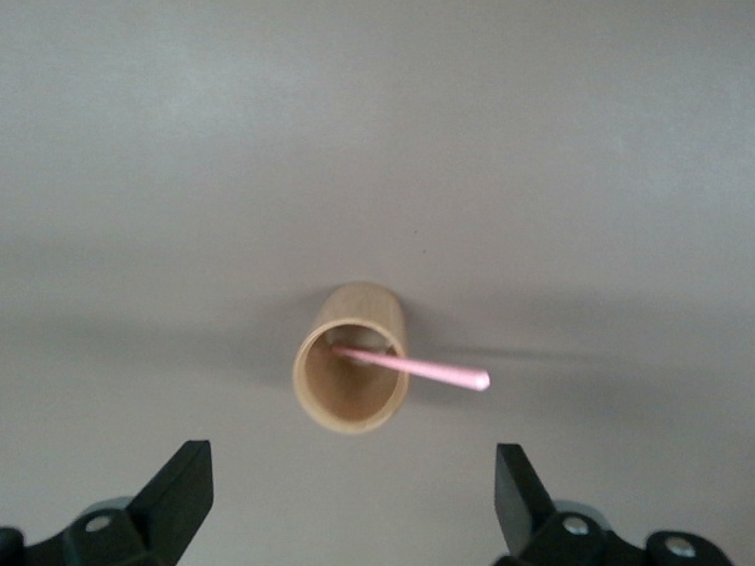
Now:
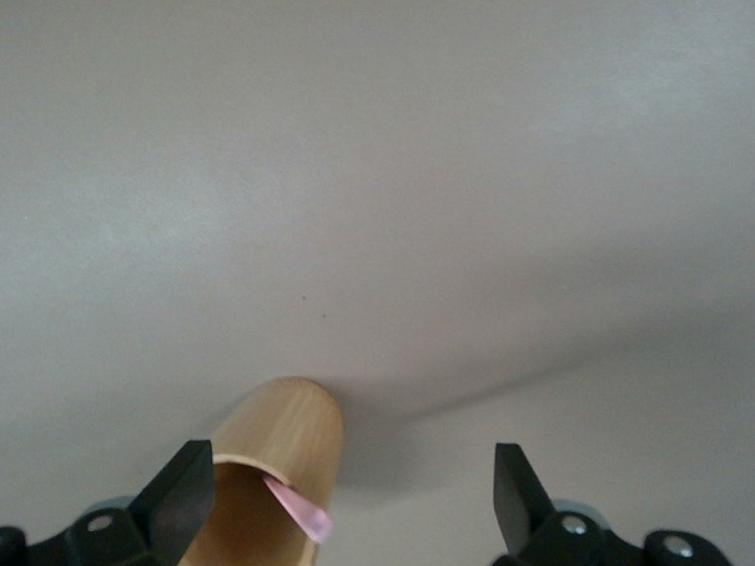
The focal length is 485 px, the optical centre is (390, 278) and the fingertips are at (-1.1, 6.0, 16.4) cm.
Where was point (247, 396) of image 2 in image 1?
[342, 287]
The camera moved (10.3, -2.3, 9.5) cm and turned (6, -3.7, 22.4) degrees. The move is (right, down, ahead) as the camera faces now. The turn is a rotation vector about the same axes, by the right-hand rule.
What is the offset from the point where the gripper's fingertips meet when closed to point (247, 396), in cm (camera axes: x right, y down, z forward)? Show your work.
In image 1: (342, 287)
Lens distortion: small
Corrected for the turn = (342, 287) rotated by (-6, 3.7, -22.4) degrees = (389, 348)
Shift in x = 389 - 247 = 142 px
Pixels from centre = 389 - 390 = -1 px
Depth = (focal length * move right - pixels from centre * move ahead) / shift = (485 * 10.3 - (-1) * 9.5) / 142 = (4995.5 - (-9.5)) / 142 = 5005 / 142 = 35.2 cm
Right of the camera = (x - centre x) * depth / focal length = (247 - 390) * 35.2 / 485 = -10.4 cm
Down from the camera = (y - centre y) * depth / focal length = (396 - 278) * 35.2 / 485 = 8.6 cm
Offset = (right, down, depth) - fingertips = (-10.4, 8.6, 35.2) - (-1.1, 6.0, 16.4) = (-9.3, 2.6, 18.8) cm
Would the fingertips close on that exact spot? no
